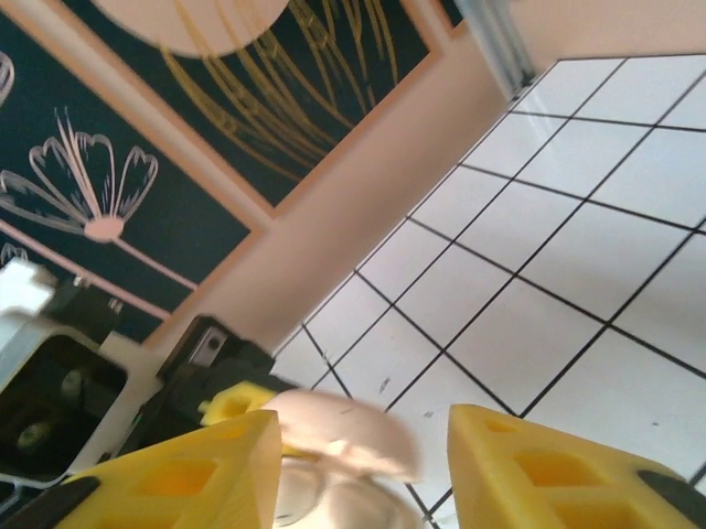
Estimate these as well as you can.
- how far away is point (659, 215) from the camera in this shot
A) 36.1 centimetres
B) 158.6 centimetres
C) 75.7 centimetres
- A
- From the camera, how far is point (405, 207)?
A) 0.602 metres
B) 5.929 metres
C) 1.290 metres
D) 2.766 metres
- A
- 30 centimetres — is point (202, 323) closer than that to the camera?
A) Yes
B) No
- A
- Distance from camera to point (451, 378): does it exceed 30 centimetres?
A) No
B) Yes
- B
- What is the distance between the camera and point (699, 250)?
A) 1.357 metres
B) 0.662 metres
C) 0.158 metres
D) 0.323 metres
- D
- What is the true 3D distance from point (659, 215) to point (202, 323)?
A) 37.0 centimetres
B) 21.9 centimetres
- A
